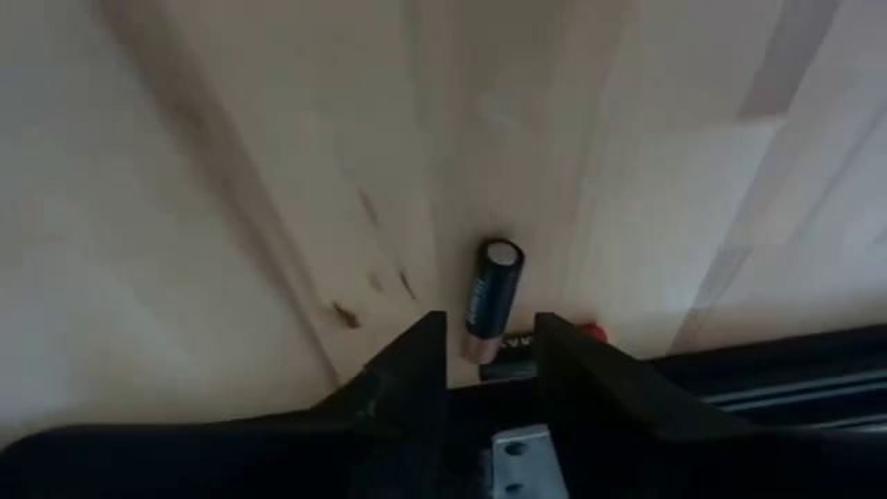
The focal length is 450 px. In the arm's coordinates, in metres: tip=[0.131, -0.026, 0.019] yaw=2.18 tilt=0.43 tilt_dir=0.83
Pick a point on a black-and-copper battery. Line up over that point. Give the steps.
Black-and-copper battery: at (496, 261)
Going straight down, the gripper lands at: (475, 253)
Error right in the picture ≈ 0.005 m
Error up in the picture ≈ 0.000 m
Picture right, in the arm's axes = (cos(yaw), sin(yaw)) = (cos(2.18), sin(2.18)) = (-0.572, 0.820)
Picture up, in the arm's axes = (-sin(yaw), cos(yaw)) = (-0.820, -0.572)
Move = error right × picture right + error up × picture up = 0.005 × (-0.572, 0.820) + 0.000 × (-0.820, -0.572) = (-0.003, 0.004) m
Goal = tip + move = (0.131, -0.026) + (-0.003, 0.004) = (0.128, -0.022) m
Length of the move = √((-0.003)² + 0.004²) = 0.005 m
Already lined up (within 0.02 m)? 0.005 < 0.02, so yes
